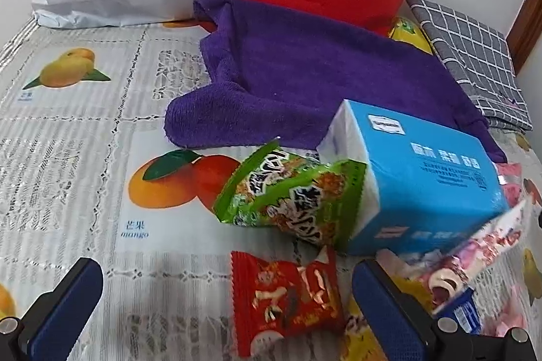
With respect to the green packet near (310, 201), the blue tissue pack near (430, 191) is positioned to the right in the frame.
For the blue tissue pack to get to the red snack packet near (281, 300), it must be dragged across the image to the left.
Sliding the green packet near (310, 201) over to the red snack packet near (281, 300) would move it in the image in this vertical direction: down.
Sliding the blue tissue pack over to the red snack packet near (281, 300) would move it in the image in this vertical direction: down.
